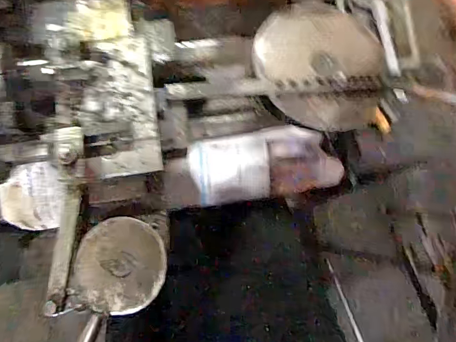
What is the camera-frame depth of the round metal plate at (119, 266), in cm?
42.5
